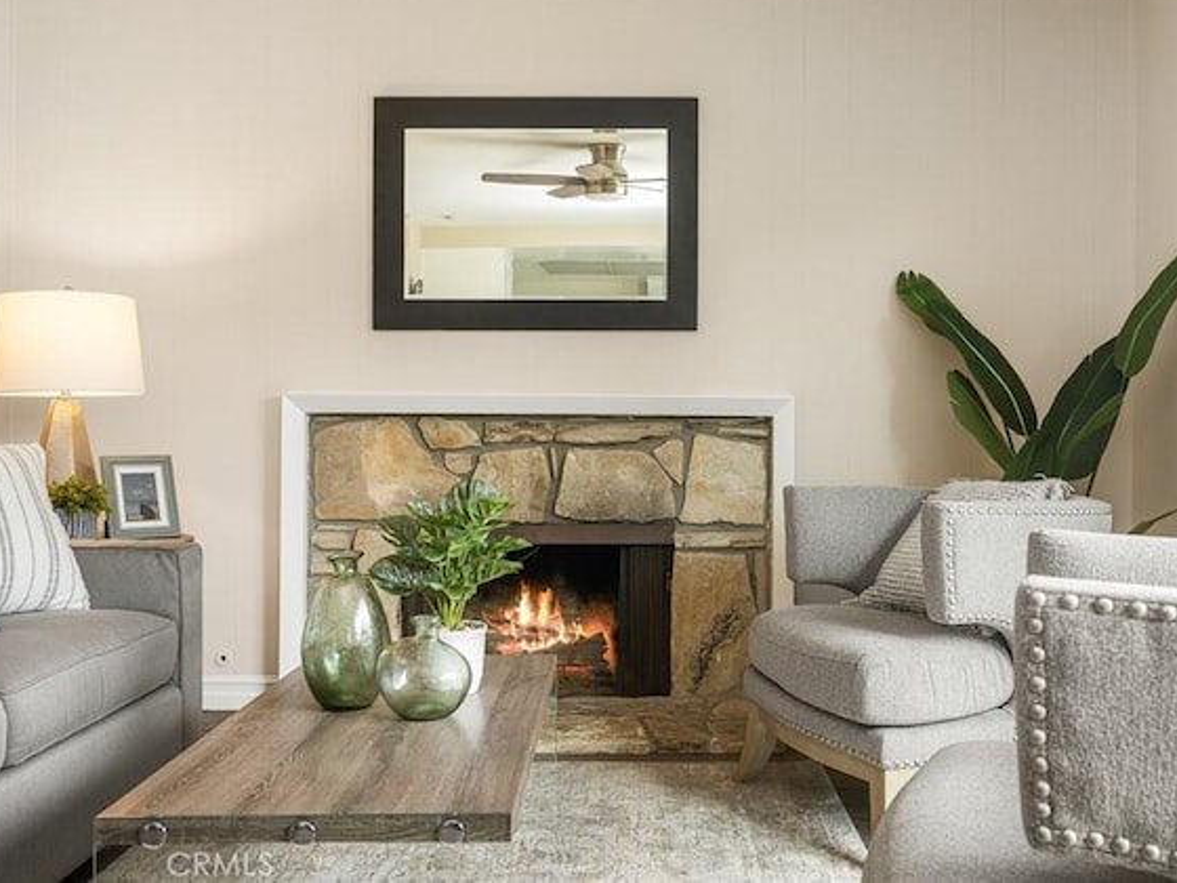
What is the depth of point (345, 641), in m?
2.119
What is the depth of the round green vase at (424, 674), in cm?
201.8
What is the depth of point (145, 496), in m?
3.393
